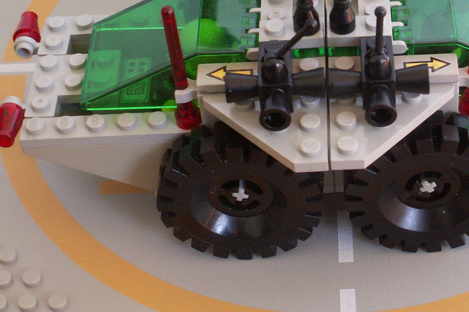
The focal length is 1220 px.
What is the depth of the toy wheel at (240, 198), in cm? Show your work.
Opposite edges: (157, 191), (323, 191)
Actual size ≈ 4.3 cm
Size in pixels = 323 - 157 = 166 px
Depth = focal length · actual size / size in pixels = 1220 · 4.3 / 166 = 31.6 cm
